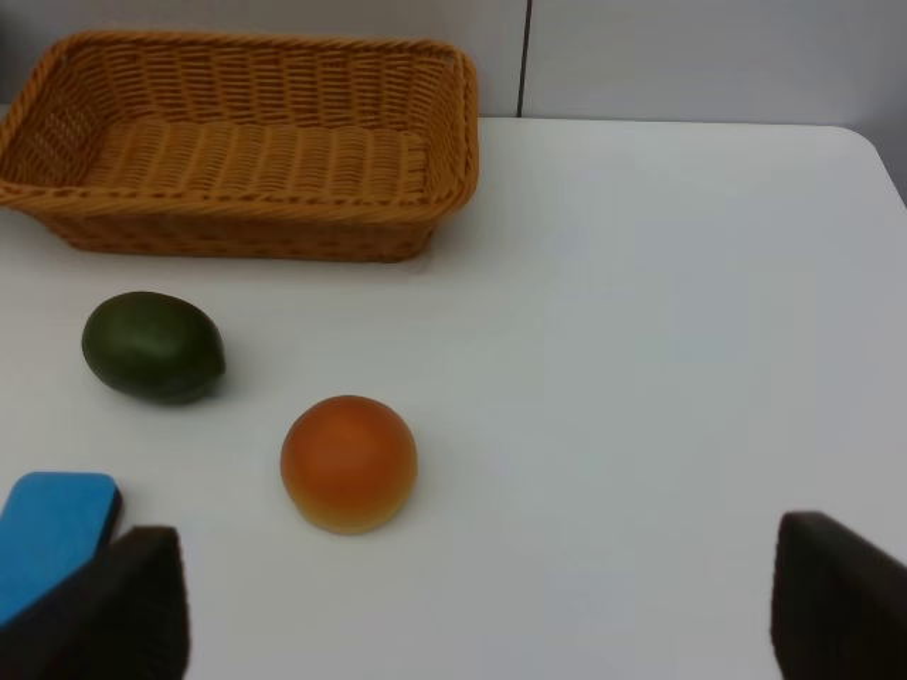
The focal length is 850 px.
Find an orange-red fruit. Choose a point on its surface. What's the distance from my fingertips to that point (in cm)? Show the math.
Where the fingertips would meet: pixel (486, 564), depth ≈ 12.0 cm
Orange-red fruit: pixel (350, 462), depth ≈ 39.3 cm
Ahead = object depth - fingertip depth = 39.3 - 12.0 = 27.3 cm
Right of the fingertips ≈ -5.2 cm
Down from the fingertips ≈ 2.3 cm
Straight-line distance = sqrt(ahead^2 + right^2 + down^2) = sqrt(27.3^2 + (-5.2)^2 + 2.3^2) = 27.9 cm
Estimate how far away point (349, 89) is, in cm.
63.4
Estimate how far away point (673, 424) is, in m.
0.471
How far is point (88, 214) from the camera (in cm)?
48.5
